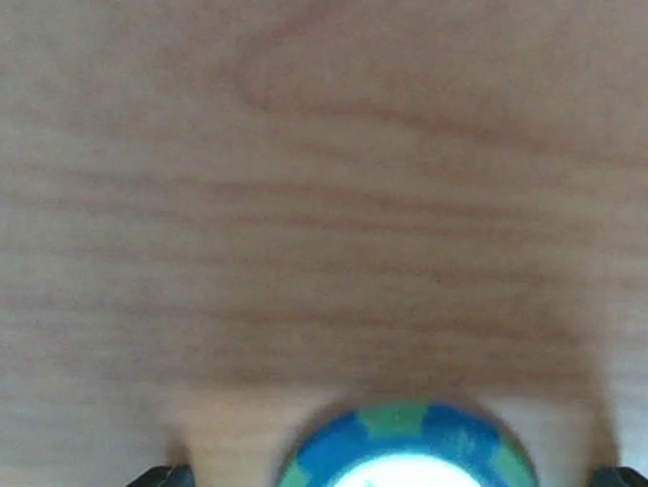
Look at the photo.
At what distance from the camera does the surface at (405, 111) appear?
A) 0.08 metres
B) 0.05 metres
A
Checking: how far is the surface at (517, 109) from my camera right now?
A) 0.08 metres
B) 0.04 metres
A
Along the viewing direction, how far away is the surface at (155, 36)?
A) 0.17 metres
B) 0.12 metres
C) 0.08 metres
C
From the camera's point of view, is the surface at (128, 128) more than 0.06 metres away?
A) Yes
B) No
A
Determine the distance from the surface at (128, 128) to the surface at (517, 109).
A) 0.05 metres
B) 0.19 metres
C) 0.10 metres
A
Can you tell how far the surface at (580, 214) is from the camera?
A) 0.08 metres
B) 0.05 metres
A
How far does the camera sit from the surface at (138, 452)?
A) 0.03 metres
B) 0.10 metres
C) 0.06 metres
B
